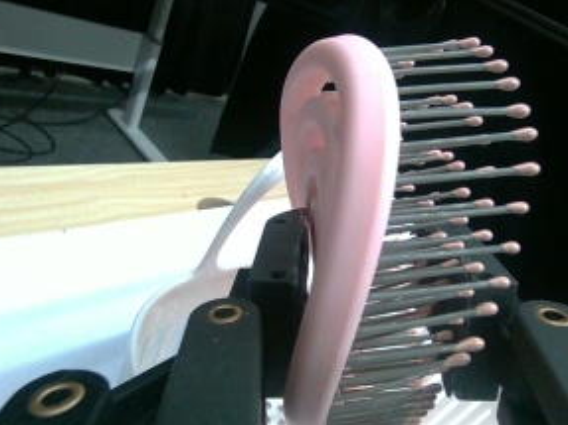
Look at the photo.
### Of the point at (157, 214) and the hairbrush located at (341, 228), which has the smaller depth?
The hairbrush located at (341, 228).

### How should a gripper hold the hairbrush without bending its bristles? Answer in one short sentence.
It should grip the solid pink frame or handle and keep clear of the bristles.

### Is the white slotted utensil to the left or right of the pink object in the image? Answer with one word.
Left

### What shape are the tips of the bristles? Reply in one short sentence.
The tips are small and rounded, like little beads.

